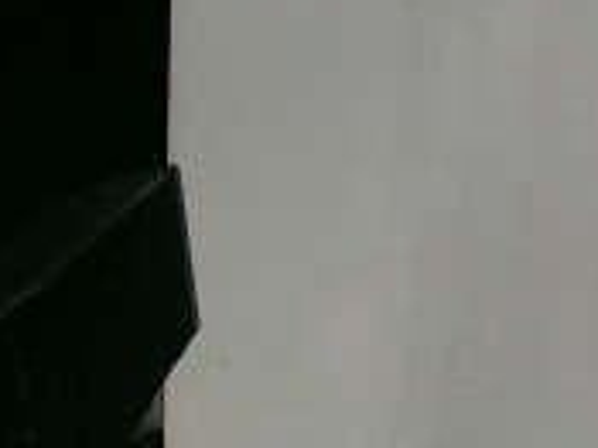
[request] Tell me the distance between the camera and the point at (326,210).
[reply] 25.5 cm
[request] Distance of the point at (288,169) from the lens?
[reply] 25.4 cm
[request] Depth estimate for the point at (199,401), please.
[reply] 27.3 cm
[request] What depth does the camera see the point at (445,309) at?
[reply] 25.5 cm
[request] how far away is the point at (586,230) from the camera in this shot
[reply] 24.3 cm
